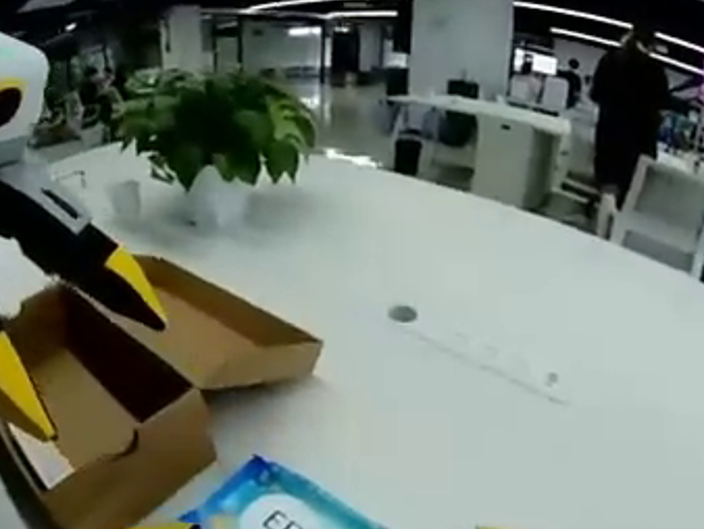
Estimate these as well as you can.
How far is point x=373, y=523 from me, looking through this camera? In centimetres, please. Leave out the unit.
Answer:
27.3
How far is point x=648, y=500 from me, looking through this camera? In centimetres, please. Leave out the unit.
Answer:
31.3
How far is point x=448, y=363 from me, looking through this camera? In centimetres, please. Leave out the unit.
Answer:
49.3
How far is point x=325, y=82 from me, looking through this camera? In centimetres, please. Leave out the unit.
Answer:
589.3
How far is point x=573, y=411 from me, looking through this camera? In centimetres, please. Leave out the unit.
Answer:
42.7
